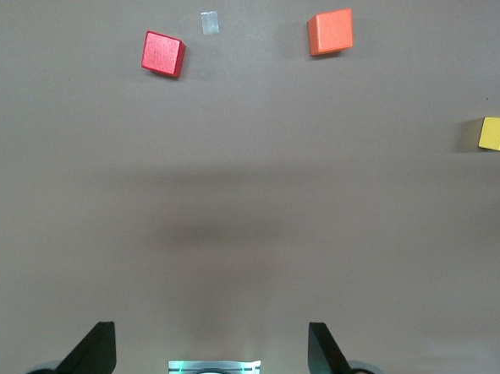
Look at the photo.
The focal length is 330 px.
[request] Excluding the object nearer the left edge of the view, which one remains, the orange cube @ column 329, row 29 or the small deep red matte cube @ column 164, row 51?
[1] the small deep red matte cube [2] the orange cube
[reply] 2
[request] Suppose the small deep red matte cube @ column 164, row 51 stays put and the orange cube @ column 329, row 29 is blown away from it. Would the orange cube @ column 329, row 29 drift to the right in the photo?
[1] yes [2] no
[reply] 1
